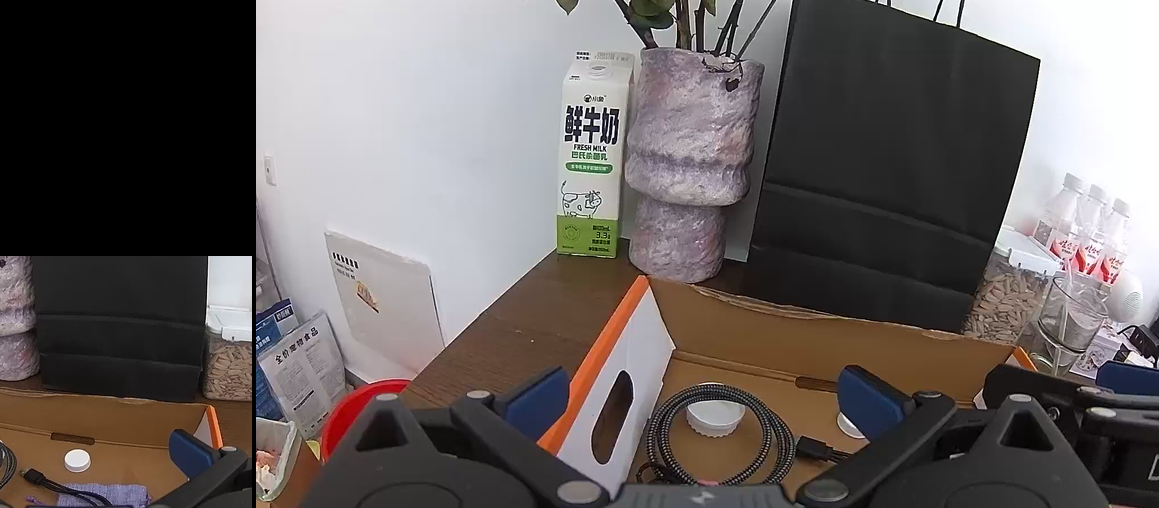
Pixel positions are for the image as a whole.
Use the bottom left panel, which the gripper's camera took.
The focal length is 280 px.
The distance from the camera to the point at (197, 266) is 31.4 centimetres.
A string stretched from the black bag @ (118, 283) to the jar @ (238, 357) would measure 19.9 centimetres.
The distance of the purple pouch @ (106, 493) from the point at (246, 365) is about 26.7 centimetres.
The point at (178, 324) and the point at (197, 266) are 8.2 centimetres apart.
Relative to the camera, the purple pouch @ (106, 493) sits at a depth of 25.9 centimetres.
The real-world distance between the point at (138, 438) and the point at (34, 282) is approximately 26.0 centimetres.
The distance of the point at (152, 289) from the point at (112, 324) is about 7.6 centimetres.
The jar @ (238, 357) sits 37.9 centimetres from the camera.
